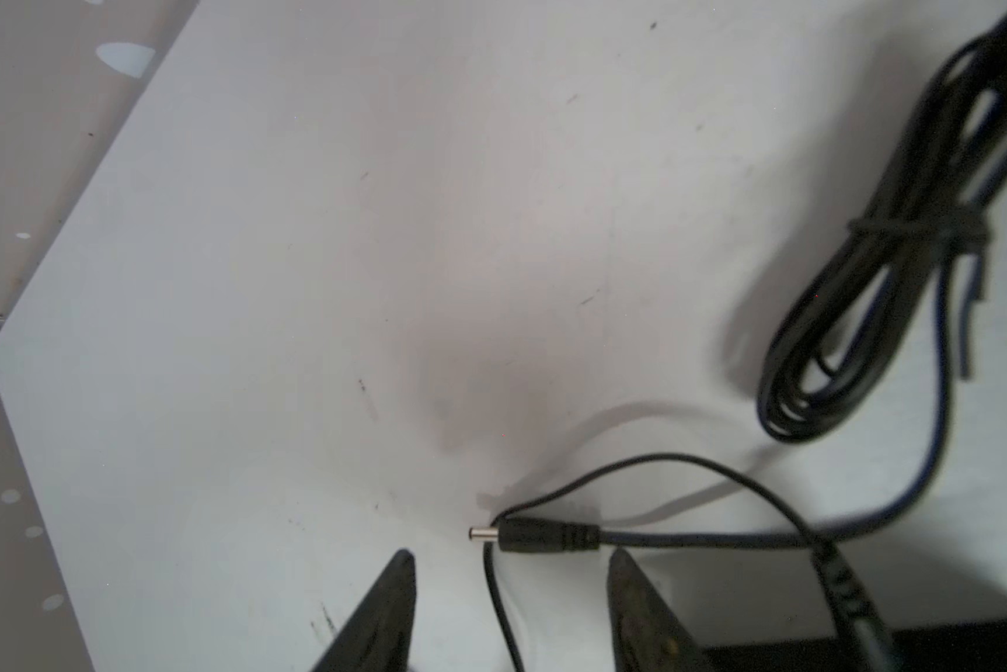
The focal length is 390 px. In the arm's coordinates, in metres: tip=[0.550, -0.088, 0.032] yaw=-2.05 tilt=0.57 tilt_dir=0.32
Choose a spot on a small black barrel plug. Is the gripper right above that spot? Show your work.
Small black barrel plug: pixel (532, 535)
Going straight down, the gripper lands at: (526, 537)
Offset right in the image ≈ 0.002 m
Offset up in the image ≈ 0.001 m
Image right, in the arm's axes = (cos(yaw), sin(yaw)) = (cos(-2.05), sin(-2.05)) = (-0.461, -0.887)
Image up, in the arm's axes = (-sin(yaw), cos(yaw)) = (0.887, -0.461)
Move = offset right · image right + offset up · image up = 0.002 · (-0.461, -0.887) + 0.001 · (0.887, -0.461) = (0.000, -0.002) m
Target = tip + move = (0.550, -0.088) + (0.000, -0.002) = (0.550, -0.090) m
Length of the move = √(0.000² + (-0.002)²) = 0.002 m
Lined up (within 0.02 m)? 0.002 < 0.02, so yes
